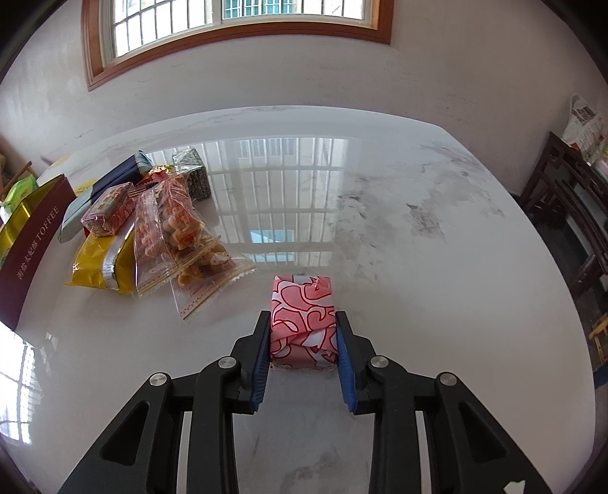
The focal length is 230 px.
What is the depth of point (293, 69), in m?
0.76
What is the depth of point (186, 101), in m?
0.81
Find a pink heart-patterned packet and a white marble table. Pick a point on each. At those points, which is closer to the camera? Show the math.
Pink heart-patterned packet: at (302, 317), depth: about 10.7 cm
White marble table: at (418, 266), depth: about 16.0 cm
Compare the depths: 10.7 < 16.0
Closer to the camera: pink heart-patterned packet
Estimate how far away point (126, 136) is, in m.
0.39
